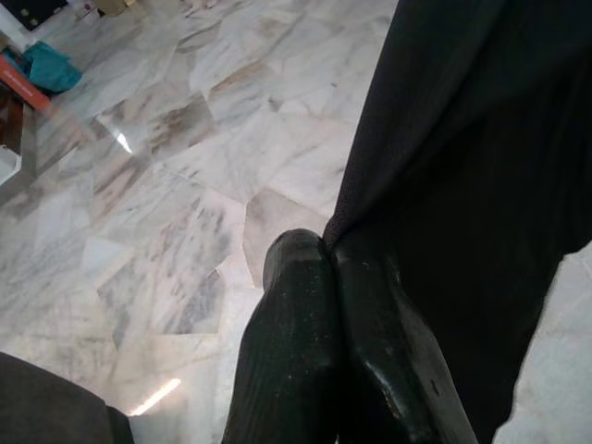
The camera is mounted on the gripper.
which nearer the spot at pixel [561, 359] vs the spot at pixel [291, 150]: spot at pixel [561, 359]
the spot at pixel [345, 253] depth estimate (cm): 7.6
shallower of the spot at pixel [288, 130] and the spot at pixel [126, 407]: spot at pixel [126, 407]
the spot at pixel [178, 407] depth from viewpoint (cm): 85.0
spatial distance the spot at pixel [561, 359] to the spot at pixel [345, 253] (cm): 72.9
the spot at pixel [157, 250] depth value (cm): 116.1
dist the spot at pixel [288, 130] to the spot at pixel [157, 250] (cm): 55.5
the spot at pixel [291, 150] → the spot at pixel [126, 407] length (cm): 81.4
